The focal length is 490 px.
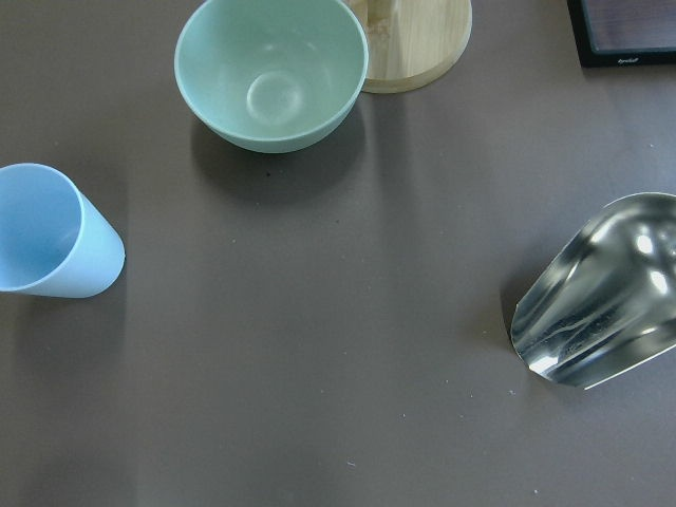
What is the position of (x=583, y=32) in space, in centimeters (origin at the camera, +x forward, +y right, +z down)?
(40.1, 20.1, -18.1)

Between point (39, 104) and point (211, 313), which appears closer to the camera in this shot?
point (211, 313)

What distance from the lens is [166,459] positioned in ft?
1.048

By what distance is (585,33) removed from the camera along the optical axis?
398 millimetres

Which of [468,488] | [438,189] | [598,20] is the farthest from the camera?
[598,20]

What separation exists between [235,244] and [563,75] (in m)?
0.297

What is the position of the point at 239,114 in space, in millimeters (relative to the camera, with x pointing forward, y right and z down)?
(375, -77, -105)

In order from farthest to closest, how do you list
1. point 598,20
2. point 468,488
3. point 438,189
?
point 598,20 > point 438,189 > point 468,488

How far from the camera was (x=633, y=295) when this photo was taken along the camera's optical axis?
0.326m

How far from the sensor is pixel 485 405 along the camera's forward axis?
0.329 meters

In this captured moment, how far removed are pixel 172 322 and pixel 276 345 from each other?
0.246 feet

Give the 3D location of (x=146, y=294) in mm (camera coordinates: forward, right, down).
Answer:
(349, -138, 30)

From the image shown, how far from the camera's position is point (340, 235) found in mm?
361

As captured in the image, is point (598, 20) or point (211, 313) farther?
point (598, 20)

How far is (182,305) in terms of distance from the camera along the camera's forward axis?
1.138 feet

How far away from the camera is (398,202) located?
36.8cm

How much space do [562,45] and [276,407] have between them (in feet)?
1.202

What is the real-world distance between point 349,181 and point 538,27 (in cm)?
21.2

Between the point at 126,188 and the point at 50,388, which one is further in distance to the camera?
the point at 126,188

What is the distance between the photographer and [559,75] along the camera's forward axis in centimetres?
39.8

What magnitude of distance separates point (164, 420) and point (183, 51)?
25.4cm

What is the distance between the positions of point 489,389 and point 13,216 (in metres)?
0.333

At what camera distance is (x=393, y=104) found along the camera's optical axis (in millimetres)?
391
